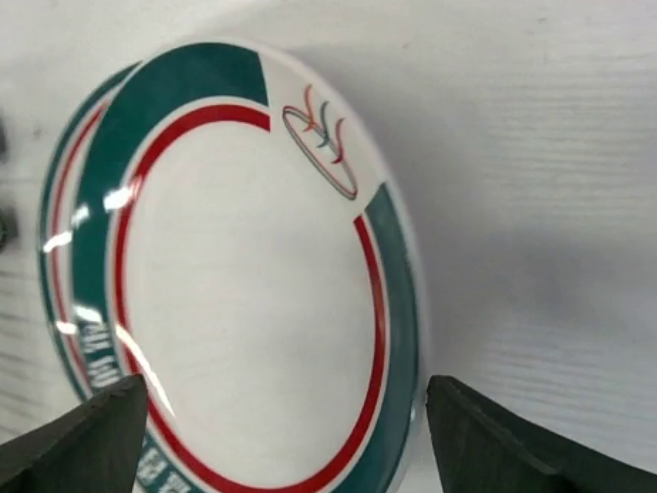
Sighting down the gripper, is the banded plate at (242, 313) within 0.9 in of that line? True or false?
false

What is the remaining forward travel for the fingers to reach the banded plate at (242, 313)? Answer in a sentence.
Measured along the approach axis, the fingertips are short of the banded plate at (242, 313) by 74 mm.

